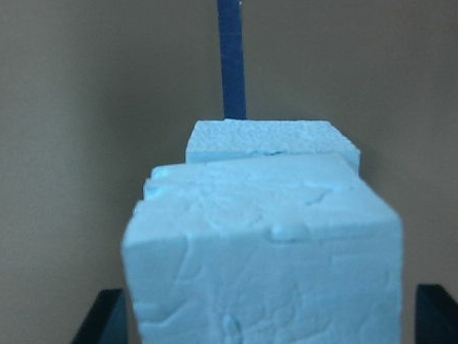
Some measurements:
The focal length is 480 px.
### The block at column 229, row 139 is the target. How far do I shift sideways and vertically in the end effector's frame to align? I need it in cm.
left: 1.3 centimetres and up: 5.0 centimetres

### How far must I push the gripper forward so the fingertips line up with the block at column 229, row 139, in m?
0.023 metres

